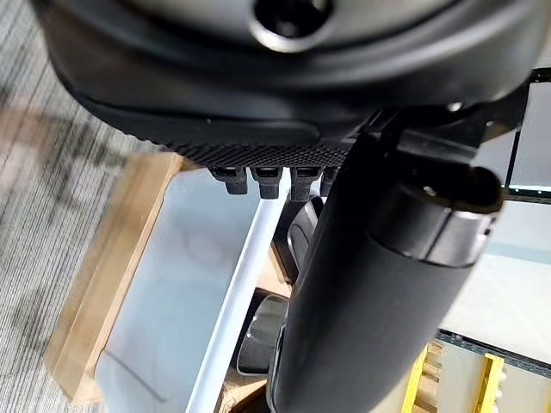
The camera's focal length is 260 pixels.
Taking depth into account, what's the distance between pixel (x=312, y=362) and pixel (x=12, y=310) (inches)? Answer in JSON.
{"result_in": 27.8}
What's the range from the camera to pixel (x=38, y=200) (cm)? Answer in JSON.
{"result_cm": 50.7}
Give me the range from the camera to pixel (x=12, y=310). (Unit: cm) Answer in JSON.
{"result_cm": 50.6}
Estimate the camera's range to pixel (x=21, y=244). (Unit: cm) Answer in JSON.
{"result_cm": 49.9}
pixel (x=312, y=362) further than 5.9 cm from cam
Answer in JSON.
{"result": true}
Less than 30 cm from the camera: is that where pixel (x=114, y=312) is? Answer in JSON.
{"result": false}
